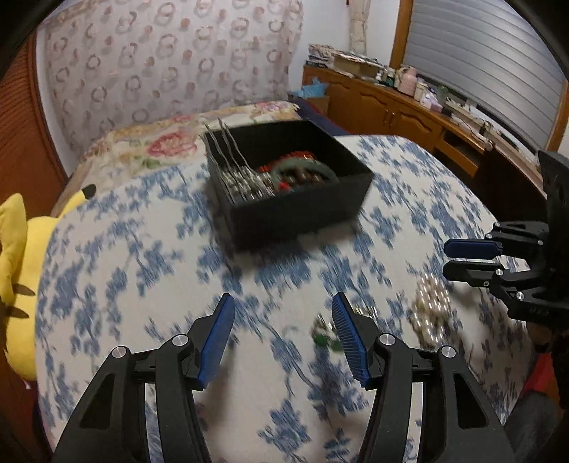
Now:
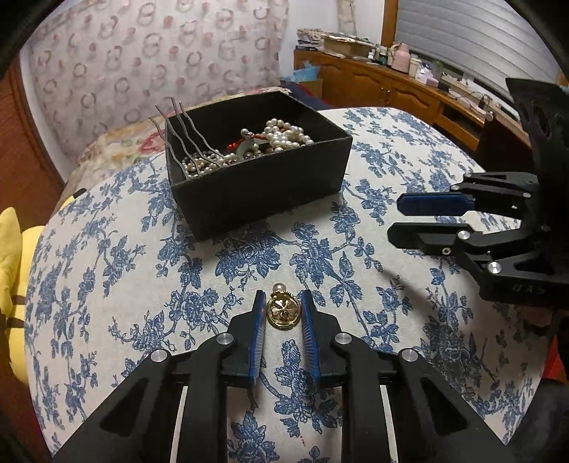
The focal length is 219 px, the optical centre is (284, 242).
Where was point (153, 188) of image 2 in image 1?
[185, 197]
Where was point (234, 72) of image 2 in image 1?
[243, 82]
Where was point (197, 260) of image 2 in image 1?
[237, 269]
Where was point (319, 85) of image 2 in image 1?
[325, 102]
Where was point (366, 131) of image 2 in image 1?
[378, 161]
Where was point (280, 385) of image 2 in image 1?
[312, 376]
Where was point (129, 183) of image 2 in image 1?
[158, 189]
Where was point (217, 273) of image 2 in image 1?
[256, 282]
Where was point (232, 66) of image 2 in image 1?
[242, 76]
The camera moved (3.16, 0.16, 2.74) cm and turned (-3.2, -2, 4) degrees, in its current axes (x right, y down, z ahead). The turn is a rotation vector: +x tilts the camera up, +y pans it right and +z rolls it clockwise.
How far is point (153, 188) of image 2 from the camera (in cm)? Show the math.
Match in image 1: (185, 197)
Lens distortion: too large to triangulate
Depth by eye ≈ 19.3 cm
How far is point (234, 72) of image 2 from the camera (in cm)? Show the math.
Match in image 1: (243, 82)
Lens distortion: too large to triangulate
Depth by eye ≈ 150.0 cm
